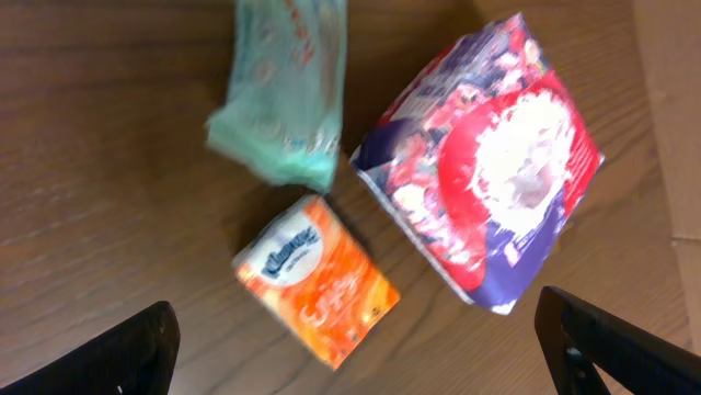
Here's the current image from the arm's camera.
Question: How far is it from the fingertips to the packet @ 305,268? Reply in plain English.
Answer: The packet @ 305,268 sits 75 millimetres from the gripper's fingertips.

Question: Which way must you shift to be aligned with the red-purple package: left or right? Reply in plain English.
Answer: Relative to the gripper, the red-purple package is on the right.

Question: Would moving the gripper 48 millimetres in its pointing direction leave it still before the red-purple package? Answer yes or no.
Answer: yes

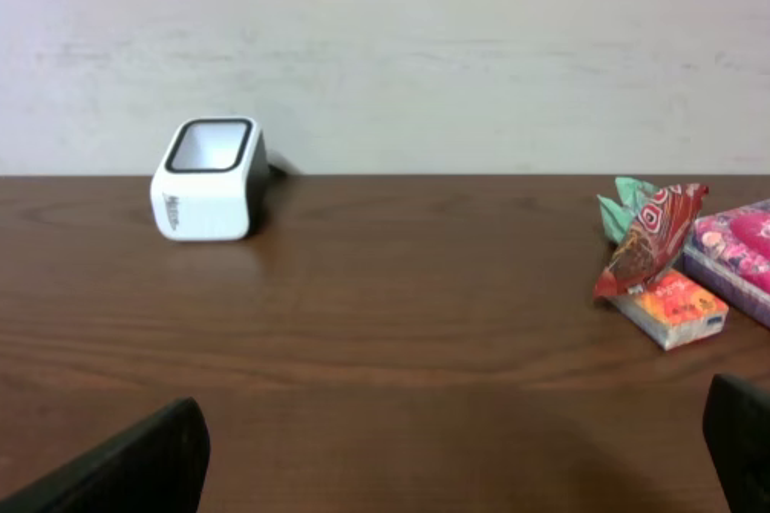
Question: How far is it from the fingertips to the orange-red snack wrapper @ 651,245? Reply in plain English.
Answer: The orange-red snack wrapper @ 651,245 sits 324 millimetres from the gripper's fingertips.

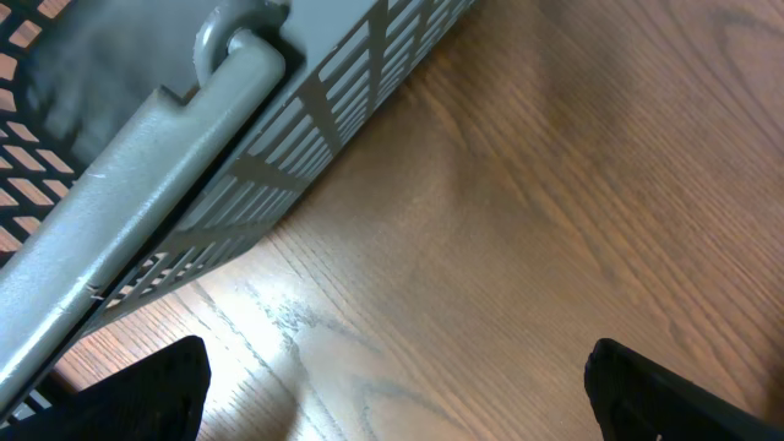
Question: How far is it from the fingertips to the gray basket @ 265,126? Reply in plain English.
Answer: The gray basket sits 83 millimetres from the gripper's fingertips.

